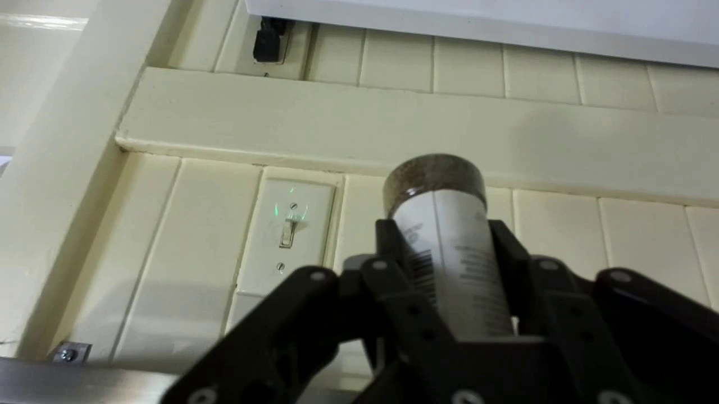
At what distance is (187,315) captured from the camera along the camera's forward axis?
0.349 m

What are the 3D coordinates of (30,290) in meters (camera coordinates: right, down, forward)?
(-0.271, 0.071, 0.336)

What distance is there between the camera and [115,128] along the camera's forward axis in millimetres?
412

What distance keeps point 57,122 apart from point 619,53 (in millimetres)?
611

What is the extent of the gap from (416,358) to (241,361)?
0.037 metres

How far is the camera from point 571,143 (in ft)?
1.376

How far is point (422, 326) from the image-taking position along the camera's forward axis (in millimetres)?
91

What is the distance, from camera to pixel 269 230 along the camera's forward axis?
1.246 ft

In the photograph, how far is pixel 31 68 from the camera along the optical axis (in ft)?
2.087

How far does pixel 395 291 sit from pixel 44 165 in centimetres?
42.2

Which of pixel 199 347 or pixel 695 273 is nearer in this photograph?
pixel 199 347

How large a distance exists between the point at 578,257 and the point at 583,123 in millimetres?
150

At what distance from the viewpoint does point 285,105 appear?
0.433m

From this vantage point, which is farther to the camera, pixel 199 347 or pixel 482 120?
pixel 482 120

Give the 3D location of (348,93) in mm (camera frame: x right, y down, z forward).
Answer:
(-15, -119, 443)

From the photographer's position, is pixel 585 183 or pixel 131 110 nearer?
pixel 585 183

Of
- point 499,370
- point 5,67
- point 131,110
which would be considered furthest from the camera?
point 5,67

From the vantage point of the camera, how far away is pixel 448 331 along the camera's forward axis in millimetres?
90

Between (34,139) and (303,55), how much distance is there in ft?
0.941

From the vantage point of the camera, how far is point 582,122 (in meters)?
0.432

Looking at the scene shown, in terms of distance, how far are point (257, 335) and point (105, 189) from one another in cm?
37.4

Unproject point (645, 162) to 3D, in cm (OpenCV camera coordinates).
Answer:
(28.1, -4.1, 41.0)

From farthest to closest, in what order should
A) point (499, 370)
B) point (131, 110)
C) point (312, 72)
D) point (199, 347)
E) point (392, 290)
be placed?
point (312, 72), point (131, 110), point (199, 347), point (392, 290), point (499, 370)
